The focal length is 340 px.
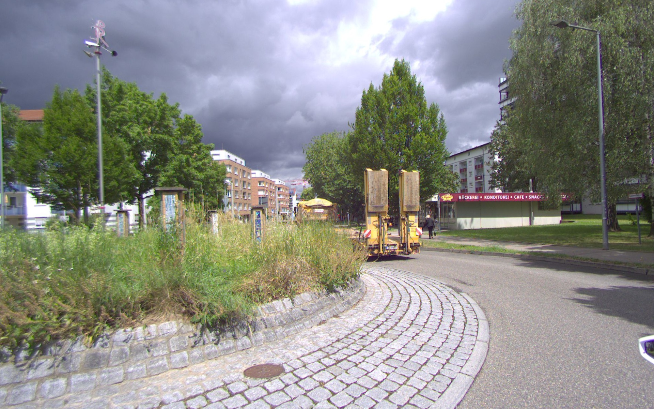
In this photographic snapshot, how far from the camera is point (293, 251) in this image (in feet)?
16.8

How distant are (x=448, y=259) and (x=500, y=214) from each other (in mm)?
23989

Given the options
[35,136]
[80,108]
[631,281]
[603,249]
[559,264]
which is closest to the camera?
[631,281]

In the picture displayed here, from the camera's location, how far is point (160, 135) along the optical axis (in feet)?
90.2

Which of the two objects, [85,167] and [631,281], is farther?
[85,167]

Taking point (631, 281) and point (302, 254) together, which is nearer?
point (302, 254)

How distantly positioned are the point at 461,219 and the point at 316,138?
1841 inches

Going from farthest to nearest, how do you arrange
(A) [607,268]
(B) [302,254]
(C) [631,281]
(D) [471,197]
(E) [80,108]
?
1. (D) [471,197]
2. (E) [80,108]
3. (A) [607,268]
4. (C) [631,281]
5. (B) [302,254]

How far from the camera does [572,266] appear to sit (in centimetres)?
994

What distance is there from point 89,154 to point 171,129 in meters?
13.4

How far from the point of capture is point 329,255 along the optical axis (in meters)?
5.68

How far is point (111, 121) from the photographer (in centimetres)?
2812

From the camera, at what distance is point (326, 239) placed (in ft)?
22.5

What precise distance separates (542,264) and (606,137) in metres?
8.06

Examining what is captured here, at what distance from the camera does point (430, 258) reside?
12506 mm

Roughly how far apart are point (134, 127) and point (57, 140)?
25.3ft

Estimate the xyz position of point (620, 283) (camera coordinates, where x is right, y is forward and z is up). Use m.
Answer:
(6.54, 7.54, -1.65)

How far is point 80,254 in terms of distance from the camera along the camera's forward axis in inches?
139

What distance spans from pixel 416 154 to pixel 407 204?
7136 millimetres

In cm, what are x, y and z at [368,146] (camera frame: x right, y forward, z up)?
(219, 1897, 330)

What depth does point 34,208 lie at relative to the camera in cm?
4177

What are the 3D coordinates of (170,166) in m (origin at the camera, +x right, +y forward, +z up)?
(-12.98, 27.35, 3.15)

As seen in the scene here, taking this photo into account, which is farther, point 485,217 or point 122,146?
point 485,217
